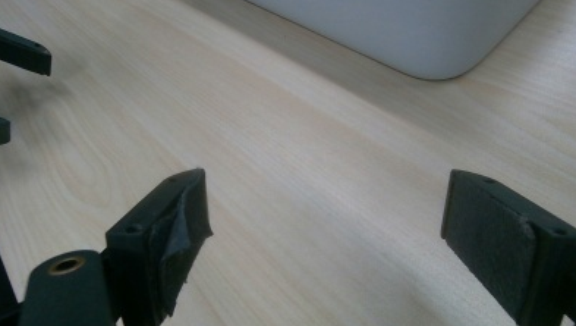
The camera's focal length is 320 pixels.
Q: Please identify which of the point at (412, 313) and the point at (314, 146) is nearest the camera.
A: the point at (412, 313)
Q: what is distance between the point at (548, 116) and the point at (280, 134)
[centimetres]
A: 14.3 centimeters
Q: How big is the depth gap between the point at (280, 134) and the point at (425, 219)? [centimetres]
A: 4.6 centimeters
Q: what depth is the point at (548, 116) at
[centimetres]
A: 16.0 centimeters
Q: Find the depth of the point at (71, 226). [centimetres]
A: 19.0 centimeters
